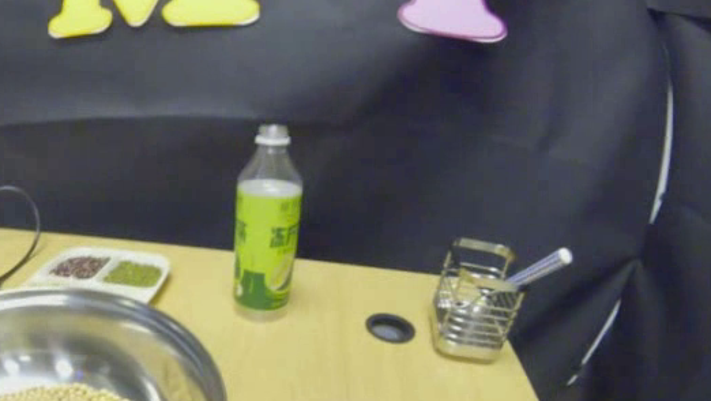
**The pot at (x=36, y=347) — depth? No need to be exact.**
roughly 25 centimeters

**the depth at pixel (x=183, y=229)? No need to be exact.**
roughly 68 centimeters

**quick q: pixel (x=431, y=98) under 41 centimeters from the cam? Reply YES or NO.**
NO

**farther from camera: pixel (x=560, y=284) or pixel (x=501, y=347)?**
pixel (x=560, y=284)

